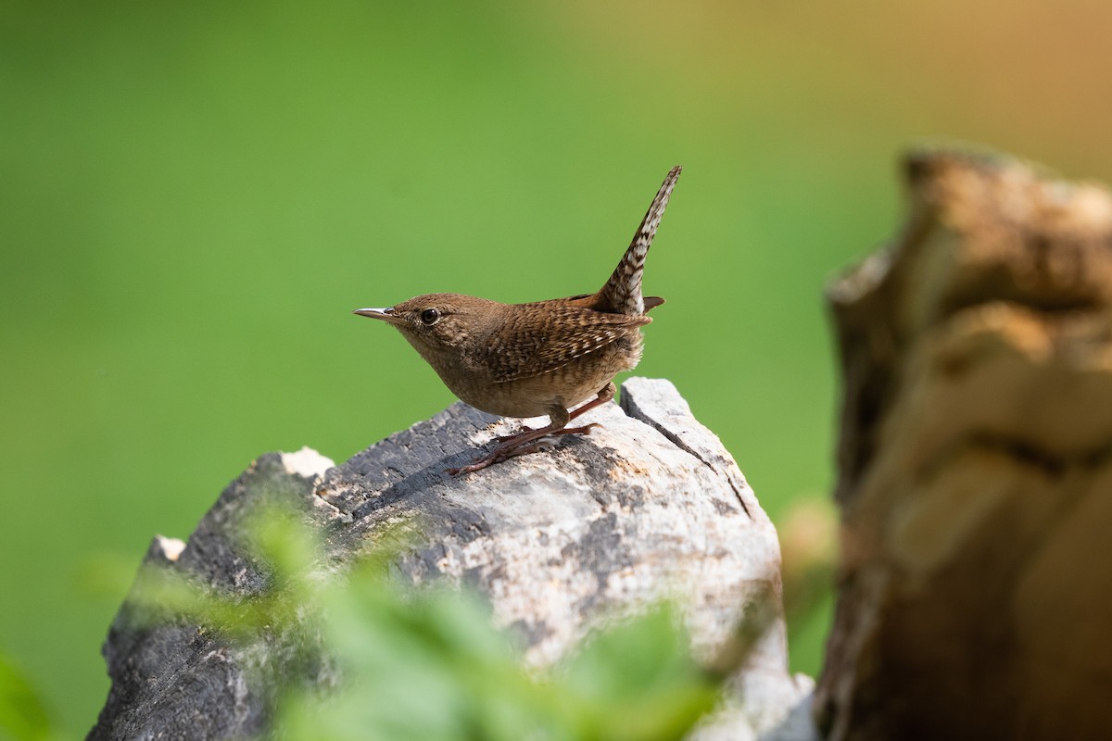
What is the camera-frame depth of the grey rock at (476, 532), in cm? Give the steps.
Edge pixels: (101, 649), (789, 649)
Real size across the line of sight ≈ 17.6 cm
Apparent size = 789 - 101 = 688 px
Focal length ≈ 15820 px
Depth = focal length * real size / apparent size = 15820 * 17.6 / 688 = 404.7 cm
